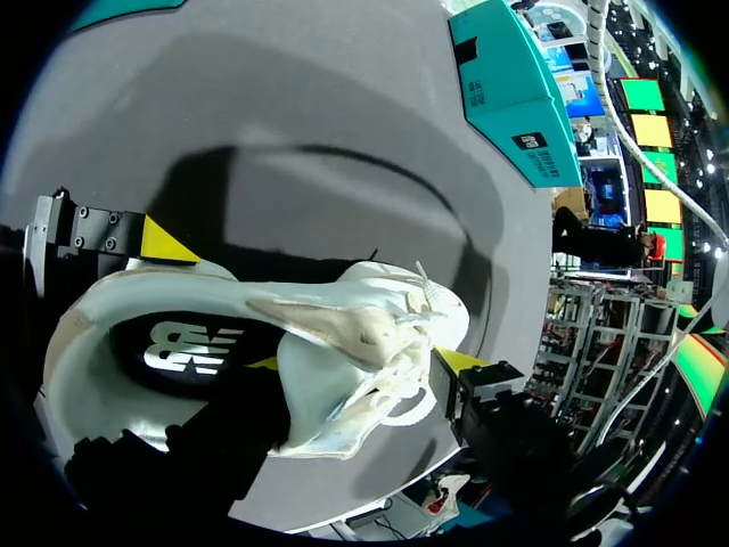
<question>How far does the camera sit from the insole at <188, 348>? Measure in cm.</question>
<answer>About 9.6 cm.</answer>
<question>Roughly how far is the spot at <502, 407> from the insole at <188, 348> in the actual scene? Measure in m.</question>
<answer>About 0.147 m.</answer>
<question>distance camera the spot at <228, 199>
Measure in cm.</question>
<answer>About 13.9 cm.</answer>
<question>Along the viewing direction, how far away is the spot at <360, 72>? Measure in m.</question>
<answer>About 0.188 m.</answer>
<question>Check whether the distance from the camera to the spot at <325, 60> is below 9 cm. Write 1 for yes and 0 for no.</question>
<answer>0</answer>
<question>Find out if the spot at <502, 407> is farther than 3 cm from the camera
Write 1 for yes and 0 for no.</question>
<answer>1</answer>
